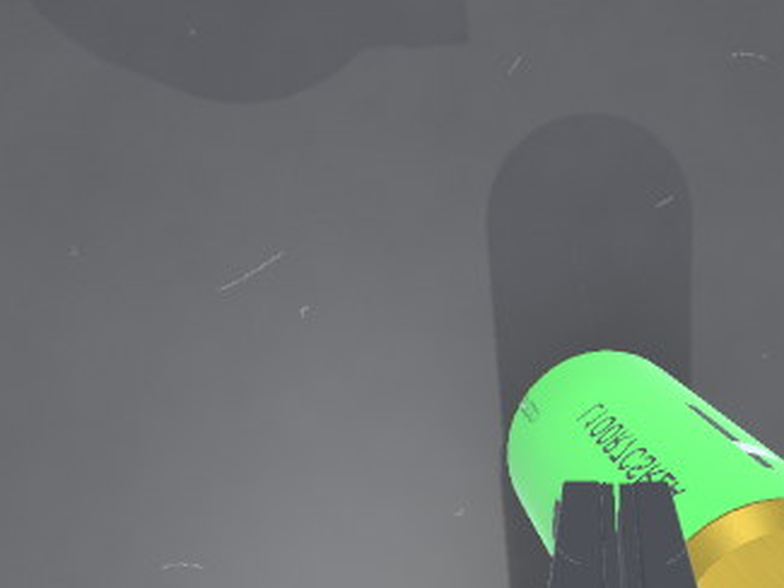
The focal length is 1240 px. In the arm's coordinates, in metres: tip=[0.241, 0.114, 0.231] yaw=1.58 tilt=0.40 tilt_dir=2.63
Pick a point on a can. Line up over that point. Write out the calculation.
Can: at (741, 524)
Spot straight below the gripper: (464, 320)
Offset right in the picture ≈ 0.029 m
Offset up in the picture ≈ -0.012 m
Picture right, in the arm's axes = (cos(yaw), sin(yaw)) = (cos(1.58), sin(1.58)) = (-0.009, 1.000)
Picture up, in the arm's axes = (-sin(yaw), cos(yaw)) = (-1.000, -0.009)
Move = offset right × picture right + offset up × picture up = 0.029 × (-0.009, 1.000) + (-0.012) × (-1.000, -0.009) = (0.012, 0.029) m
New position = tip + move = (0.241, 0.114) + (0.012, 0.029) = (0.253, 0.143) m
Distance to move = √(0.012² + 0.029²) = 0.031 m
Lined up before the move (within 0.02 m)? 0.031 ≥ 0.02, so no
